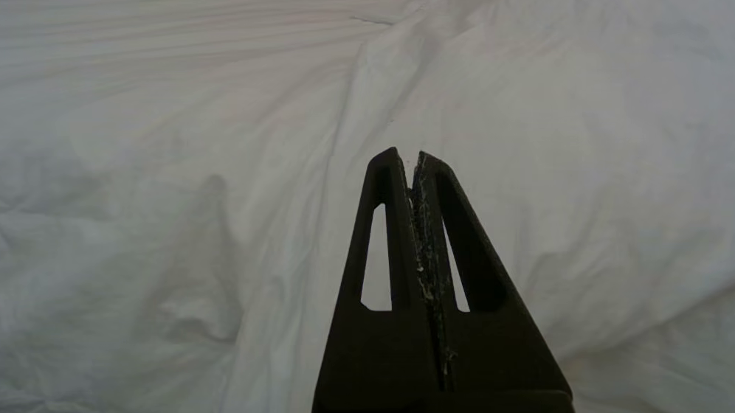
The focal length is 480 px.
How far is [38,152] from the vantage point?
410 millimetres

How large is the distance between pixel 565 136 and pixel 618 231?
7.4cm

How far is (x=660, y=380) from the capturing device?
15.03 inches

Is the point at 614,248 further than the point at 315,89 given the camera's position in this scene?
No

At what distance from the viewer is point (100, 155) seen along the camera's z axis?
15.84 inches

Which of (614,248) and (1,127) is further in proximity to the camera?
(1,127)

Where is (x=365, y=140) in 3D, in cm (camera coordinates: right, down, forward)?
(-0.2, -5.1, 36.1)

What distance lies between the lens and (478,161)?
330 millimetres

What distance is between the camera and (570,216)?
30.5 cm

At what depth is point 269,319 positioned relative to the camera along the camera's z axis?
0.356 metres

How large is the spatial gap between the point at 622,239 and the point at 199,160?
1.055 feet

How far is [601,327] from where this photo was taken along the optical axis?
1.029ft

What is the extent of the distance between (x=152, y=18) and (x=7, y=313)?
0.452 meters

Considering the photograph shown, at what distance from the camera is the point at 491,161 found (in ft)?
1.076

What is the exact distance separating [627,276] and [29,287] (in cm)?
45.6

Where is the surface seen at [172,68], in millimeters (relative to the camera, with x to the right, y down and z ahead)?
(-208, -148, 499)

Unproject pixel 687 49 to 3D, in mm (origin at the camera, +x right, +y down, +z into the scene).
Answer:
(255, -126, 363)

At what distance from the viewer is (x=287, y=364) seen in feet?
1.128

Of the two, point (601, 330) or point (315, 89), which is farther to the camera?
point (315, 89)

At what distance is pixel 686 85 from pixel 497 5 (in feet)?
0.650

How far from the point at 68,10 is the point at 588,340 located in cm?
77.6
